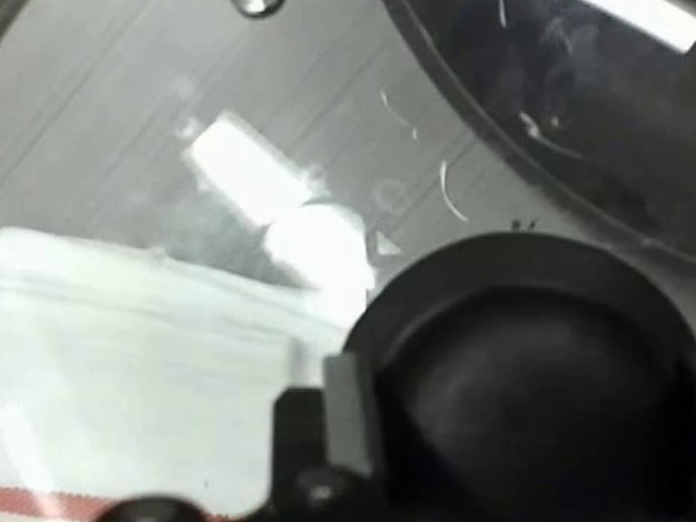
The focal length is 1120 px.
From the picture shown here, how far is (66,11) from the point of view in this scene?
35.3 centimetres

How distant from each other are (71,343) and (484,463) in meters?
0.22

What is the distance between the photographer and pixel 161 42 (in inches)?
13.90

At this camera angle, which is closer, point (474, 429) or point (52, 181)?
point (474, 429)

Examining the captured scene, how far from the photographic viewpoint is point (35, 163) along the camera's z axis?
0.36 metres

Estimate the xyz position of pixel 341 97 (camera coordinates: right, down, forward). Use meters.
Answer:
(-0.002, -0.051, 0.351)

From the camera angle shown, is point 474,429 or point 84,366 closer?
point 474,429

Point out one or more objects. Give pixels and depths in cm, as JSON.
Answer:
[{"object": "black knob", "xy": [542, 406], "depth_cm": 16.1}]

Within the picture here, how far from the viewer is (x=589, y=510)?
0.16 m

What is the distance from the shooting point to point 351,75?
350 mm

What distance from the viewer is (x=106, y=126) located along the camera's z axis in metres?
0.36

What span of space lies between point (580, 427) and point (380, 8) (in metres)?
0.21

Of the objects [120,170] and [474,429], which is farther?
[120,170]

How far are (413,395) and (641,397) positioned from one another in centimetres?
3.3

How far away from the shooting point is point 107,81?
35.7 cm

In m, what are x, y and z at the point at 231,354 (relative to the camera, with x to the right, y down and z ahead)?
(-0.037, 0.029, 0.350)

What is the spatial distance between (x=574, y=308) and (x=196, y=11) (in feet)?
0.72

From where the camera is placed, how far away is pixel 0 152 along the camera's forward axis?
0.36 meters
